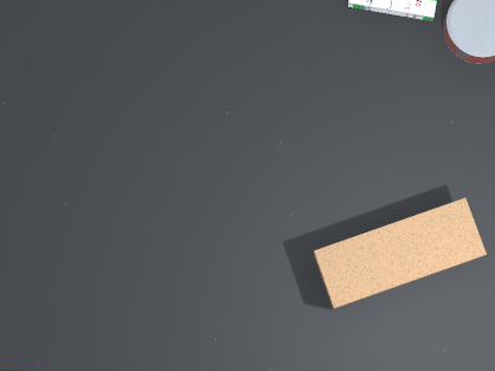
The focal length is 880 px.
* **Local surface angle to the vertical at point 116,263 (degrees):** 90
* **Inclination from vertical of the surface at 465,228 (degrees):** 90
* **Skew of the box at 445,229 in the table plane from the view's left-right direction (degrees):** 19
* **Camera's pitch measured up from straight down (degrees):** 10
